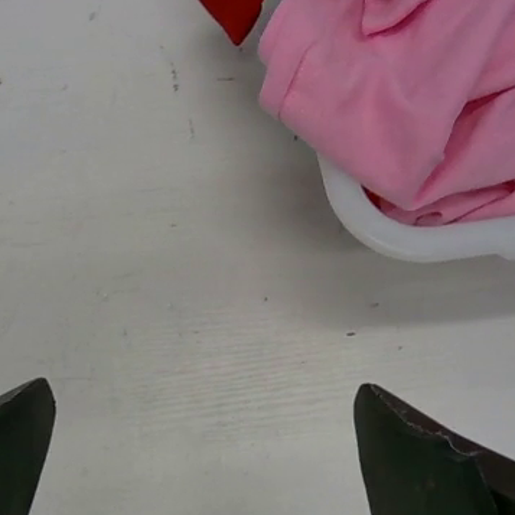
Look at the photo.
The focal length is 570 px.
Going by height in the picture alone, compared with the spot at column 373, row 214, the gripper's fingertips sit lower.
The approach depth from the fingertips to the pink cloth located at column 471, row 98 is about 13 cm.
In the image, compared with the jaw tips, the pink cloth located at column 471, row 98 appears higher.
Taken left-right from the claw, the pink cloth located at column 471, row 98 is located 10 cm to the right.
